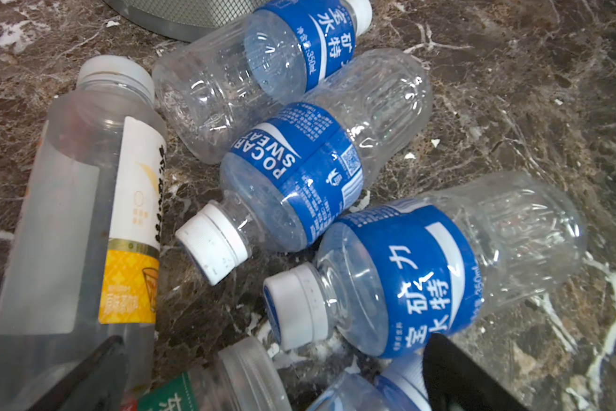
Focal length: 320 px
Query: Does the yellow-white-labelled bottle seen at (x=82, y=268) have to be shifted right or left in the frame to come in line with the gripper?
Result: right
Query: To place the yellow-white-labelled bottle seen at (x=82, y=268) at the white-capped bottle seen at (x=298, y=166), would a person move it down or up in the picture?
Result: up
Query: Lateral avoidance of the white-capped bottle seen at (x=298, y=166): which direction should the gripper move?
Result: left
